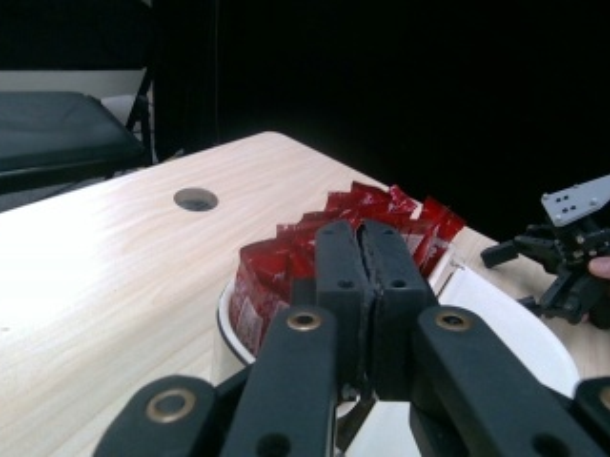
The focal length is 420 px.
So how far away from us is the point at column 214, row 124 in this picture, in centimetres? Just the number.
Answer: 157.9
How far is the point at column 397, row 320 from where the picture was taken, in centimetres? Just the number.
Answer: 7.9
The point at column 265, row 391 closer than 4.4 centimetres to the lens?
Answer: No.
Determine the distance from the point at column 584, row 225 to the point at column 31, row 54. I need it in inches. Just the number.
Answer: 36.5
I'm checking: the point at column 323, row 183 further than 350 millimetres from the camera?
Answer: Yes.
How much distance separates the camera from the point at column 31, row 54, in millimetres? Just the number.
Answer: 777
